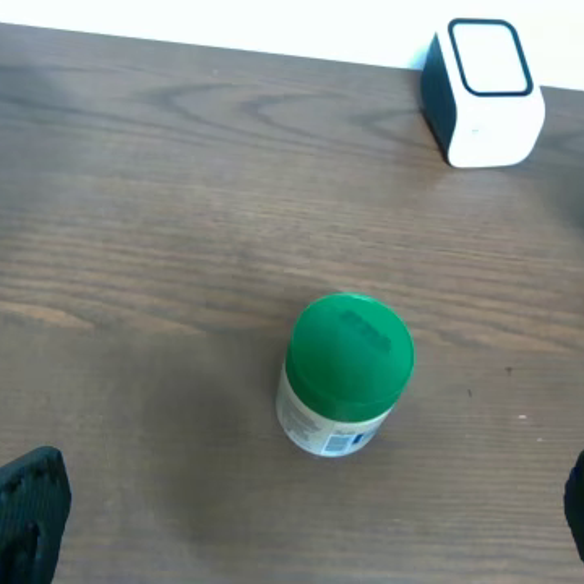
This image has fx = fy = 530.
* **fingertip distance (the green-lidded jar located at (347, 370)):** 17 centimetres
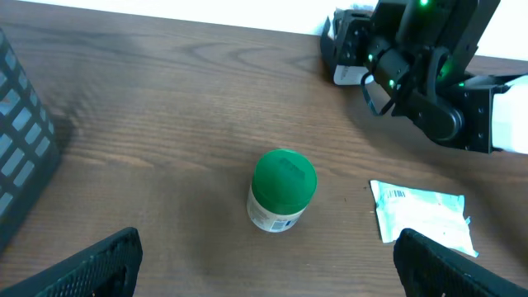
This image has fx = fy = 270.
* **fingertip distance (the round green lid located at (285, 177)):** 18 centimetres
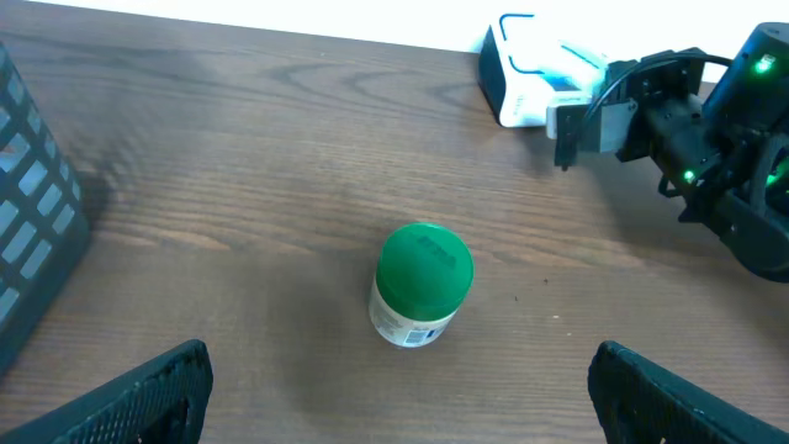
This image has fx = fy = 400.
* **fingertip distance (the green-lidded jar located at (423, 279)):** 17 centimetres
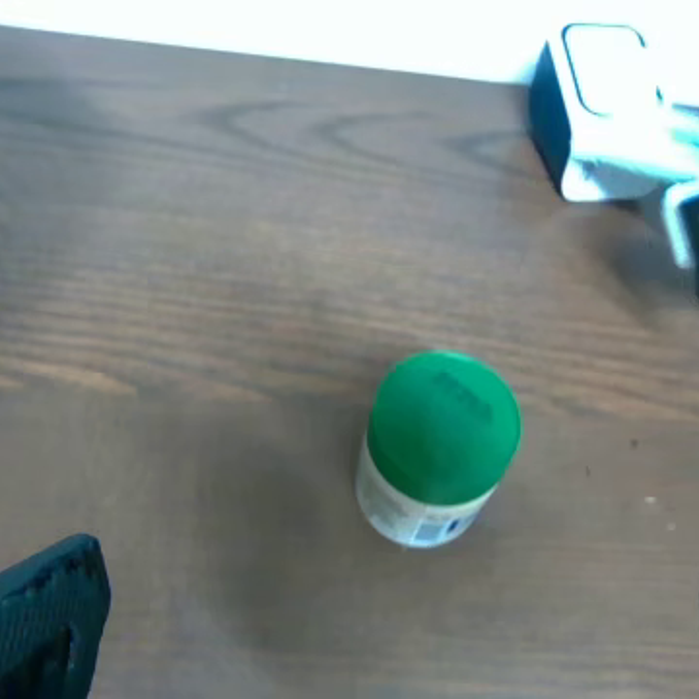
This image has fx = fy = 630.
* **fingertip distance (the green-lidded jar located at (441, 443)):** 17 centimetres
